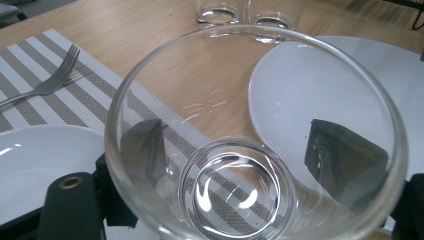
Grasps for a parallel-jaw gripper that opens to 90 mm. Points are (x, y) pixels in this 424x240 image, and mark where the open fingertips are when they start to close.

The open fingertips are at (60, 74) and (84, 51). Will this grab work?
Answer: No

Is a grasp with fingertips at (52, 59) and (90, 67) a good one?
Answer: Yes

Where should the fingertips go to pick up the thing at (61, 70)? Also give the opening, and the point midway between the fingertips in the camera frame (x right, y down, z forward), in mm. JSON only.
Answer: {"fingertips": [[57, 61], [83, 67]], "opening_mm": 36, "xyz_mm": [-164, -64, 247]}

